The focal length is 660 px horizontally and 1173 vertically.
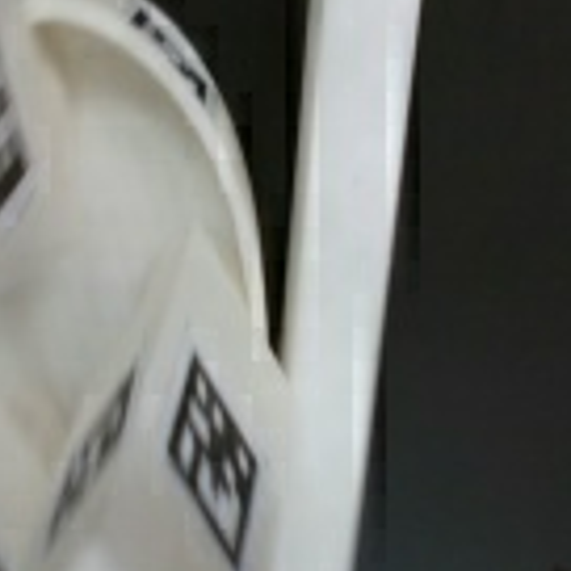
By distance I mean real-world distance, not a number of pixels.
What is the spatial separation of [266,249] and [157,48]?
4.6 cm

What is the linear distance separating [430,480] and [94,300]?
0.342 ft

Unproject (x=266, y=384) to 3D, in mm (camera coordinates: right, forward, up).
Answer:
(-5, 158, -13)

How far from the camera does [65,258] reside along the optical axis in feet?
0.580

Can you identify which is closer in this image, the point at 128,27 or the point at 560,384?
the point at 128,27

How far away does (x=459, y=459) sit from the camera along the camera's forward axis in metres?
0.204

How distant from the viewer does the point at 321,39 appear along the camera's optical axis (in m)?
0.150

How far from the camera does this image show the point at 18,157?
143mm

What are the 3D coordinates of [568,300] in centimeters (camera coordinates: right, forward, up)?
(8.0, 19.6, -0.2)

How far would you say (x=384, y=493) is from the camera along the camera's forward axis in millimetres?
205

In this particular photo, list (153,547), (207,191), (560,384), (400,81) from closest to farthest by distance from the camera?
(153,547)
(400,81)
(207,191)
(560,384)

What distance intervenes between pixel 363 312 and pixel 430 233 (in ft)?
0.122

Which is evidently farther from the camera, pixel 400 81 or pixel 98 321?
pixel 98 321

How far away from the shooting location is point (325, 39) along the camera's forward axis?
0.491 ft

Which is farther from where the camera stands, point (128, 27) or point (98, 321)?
point (98, 321)

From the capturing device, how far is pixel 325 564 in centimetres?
17.5

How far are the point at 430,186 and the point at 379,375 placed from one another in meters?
0.034

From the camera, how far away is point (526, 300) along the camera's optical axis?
0.195 metres

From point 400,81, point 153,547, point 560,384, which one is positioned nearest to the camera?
point 153,547

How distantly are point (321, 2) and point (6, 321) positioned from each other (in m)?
0.100

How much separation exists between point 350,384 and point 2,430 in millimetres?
86

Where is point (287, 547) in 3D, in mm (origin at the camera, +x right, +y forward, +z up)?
(0, 174, -39)

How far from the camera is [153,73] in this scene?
0.533ft
